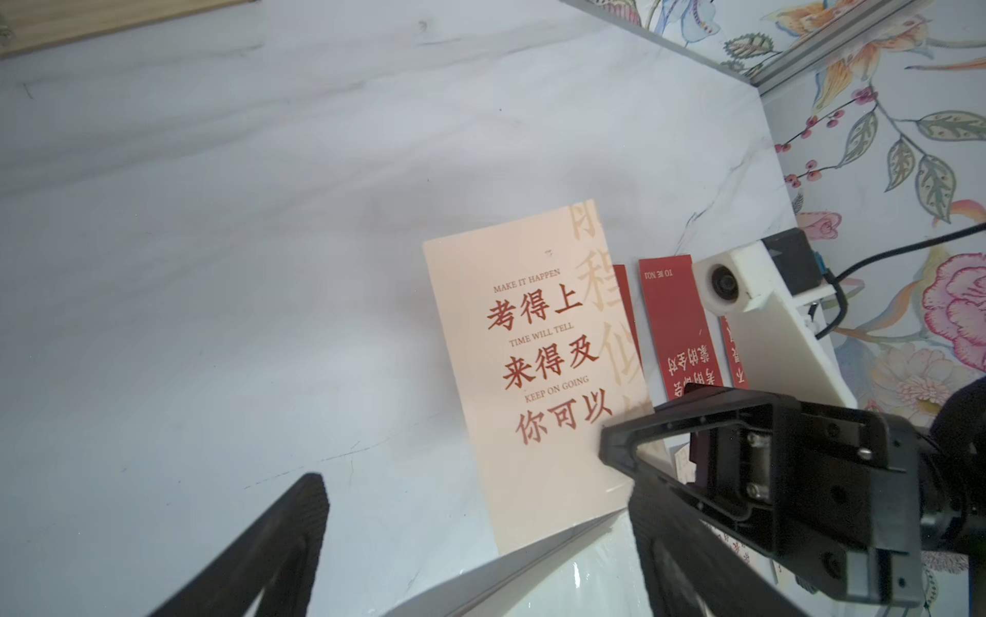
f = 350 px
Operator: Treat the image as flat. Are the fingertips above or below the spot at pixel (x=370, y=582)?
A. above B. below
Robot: A
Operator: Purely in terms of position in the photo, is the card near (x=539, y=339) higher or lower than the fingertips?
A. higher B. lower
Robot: A
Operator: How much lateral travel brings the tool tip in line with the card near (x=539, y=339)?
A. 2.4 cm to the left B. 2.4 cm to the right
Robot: B
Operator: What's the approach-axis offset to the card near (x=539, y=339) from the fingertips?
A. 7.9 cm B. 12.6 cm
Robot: A
